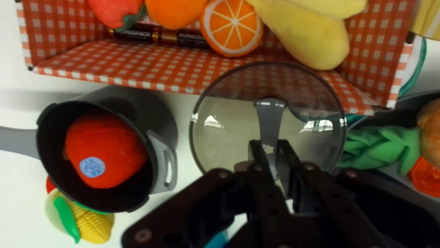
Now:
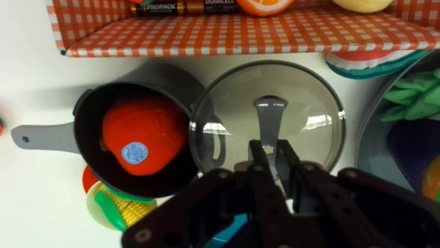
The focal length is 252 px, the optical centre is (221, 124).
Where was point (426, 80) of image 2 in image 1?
[372, 135]
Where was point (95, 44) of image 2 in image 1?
[62, 64]
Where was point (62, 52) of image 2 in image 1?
[29, 68]
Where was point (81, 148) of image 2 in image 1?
[41, 155]
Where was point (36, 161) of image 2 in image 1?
[3, 157]
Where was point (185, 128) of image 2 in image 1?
[145, 148]
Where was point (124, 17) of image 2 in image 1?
[101, 38]
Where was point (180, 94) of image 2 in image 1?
[141, 118]
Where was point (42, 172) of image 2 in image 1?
[8, 168]
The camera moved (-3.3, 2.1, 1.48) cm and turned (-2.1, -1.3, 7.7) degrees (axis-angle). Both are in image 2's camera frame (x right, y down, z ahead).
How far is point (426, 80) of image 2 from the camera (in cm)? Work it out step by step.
Same point in image 1: (372, 135)
Lens distortion: small
With the camera's turn undone = (372, 135) rotated by (2.1, 1.3, -7.7) degrees = (379, 105)
Disparity in x = 379 − 426 = -47 px
Pixels from centre = 379 − 221 = 158 px
Depth = (focal length × move right − pixels from centre × move ahead) / disparity = (252 × (-3.3) − 158 × 1.48) / (-47) = (-831.6 − 233.84) / (-47) = -1065.44 / (-47) = 22.7 cm
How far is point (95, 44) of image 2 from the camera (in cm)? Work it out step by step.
Same point in image 1: (62, 64)
Lens distortion: small
With the camera's turn undone = (62, 64) rotated by (2.1, 1.3, -7.7) degrees = (62, 77)
Disparity in x = 62 − 95 = -33 px
Pixels from centre = 62 − 221 = -159 px
Depth = (focal length × move right − pixels from centre × move ahead) / disparity = (252 × (-3.3) − (-159) × 1.48) / (-33) = (-831.6 − (-235.32)) / (-33) = -596.28 / (-33) = 18.1 cm
